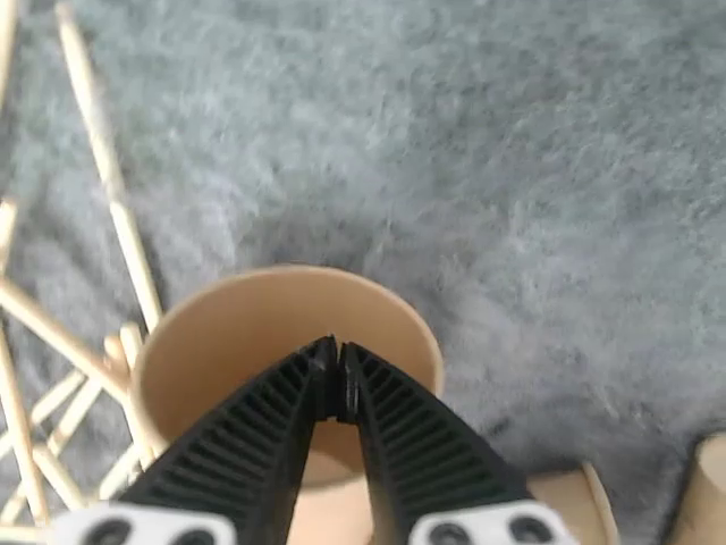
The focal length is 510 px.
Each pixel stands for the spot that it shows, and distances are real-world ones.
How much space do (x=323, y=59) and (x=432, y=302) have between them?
8.2 centimetres

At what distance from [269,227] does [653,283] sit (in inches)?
4.83

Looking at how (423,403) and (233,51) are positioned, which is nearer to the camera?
(423,403)

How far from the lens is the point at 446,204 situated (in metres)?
0.155

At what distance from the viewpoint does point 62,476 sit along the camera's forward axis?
20.9cm

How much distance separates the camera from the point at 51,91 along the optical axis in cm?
14.6

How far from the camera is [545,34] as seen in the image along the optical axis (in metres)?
0.134

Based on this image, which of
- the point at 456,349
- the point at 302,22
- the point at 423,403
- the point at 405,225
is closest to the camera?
the point at 423,403

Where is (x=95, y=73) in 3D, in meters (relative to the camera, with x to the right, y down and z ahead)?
(-0.071, -0.052, 0.140)

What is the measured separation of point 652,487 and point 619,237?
0.113m

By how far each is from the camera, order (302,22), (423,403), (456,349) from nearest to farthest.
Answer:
(423,403)
(302,22)
(456,349)

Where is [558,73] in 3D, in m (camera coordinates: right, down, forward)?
(0.053, -0.051, 0.138)

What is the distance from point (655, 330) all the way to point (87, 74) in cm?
19.2

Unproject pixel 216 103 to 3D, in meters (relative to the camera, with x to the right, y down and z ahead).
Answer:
(-0.039, -0.045, 0.142)

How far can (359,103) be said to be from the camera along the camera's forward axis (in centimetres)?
14.2

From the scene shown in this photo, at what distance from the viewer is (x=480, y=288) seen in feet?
0.551

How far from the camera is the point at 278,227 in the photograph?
159 millimetres

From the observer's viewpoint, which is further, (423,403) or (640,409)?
(640,409)

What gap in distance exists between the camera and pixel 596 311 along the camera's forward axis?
0.170 meters

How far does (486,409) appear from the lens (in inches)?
7.50

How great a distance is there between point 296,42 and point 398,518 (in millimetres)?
114

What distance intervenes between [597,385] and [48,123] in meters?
0.197

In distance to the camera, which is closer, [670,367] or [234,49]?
[234,49]
